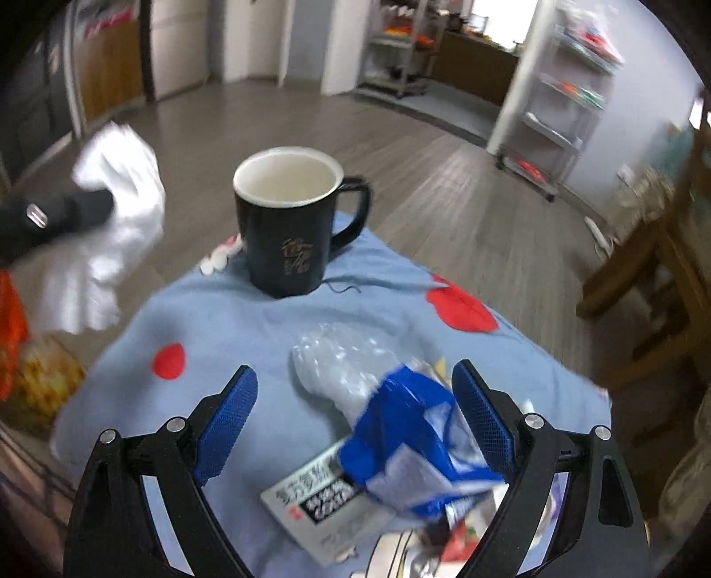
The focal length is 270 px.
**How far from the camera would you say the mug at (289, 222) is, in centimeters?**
17.7cm

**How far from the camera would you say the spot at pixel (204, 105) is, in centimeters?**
127.1cm

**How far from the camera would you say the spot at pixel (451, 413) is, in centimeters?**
14.0cm

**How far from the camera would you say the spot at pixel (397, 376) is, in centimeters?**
15.5cm

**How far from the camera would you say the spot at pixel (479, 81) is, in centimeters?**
210.9cm

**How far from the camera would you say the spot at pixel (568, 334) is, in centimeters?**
59.1cm

